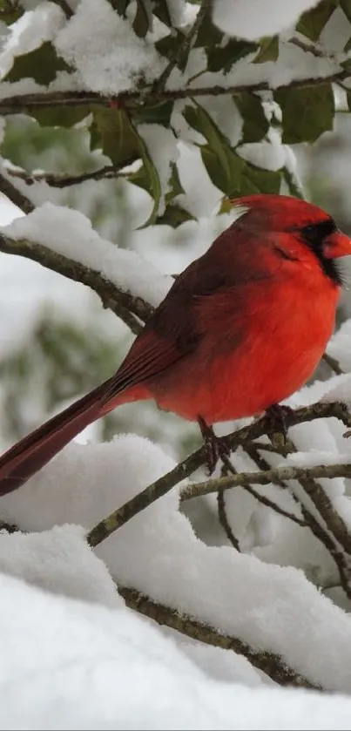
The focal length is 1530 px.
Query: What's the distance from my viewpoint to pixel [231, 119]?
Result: 75.2 cm
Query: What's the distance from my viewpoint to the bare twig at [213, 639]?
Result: 60.6 cm
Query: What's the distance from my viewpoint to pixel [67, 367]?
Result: 104.0 cm
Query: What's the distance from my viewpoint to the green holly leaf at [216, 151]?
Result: 72.2 cm
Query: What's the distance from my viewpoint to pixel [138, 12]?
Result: 70.8 cm
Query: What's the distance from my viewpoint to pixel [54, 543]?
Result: 58.8 cm
